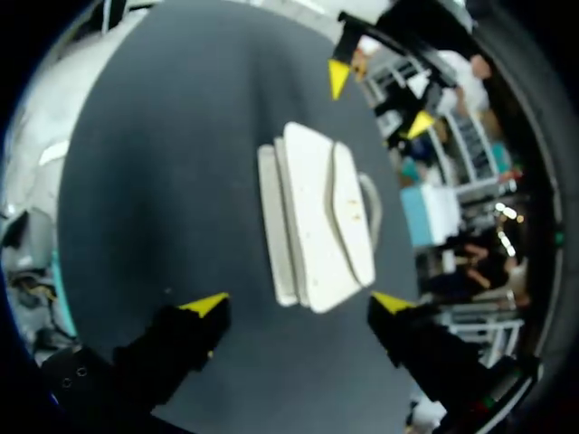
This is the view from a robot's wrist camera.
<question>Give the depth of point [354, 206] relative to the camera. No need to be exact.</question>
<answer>Approximately 9 in</answer>
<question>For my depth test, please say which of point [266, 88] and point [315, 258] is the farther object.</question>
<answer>Point [266, 88]</answer>
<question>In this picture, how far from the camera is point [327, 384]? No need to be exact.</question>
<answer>Approximately 9 in</answer>
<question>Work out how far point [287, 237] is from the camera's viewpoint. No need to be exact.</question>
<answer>Approximately 8 in</answer>
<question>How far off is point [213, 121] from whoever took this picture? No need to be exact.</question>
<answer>Approximately 8 in</answer>
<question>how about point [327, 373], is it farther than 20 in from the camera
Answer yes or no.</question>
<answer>No</answer>
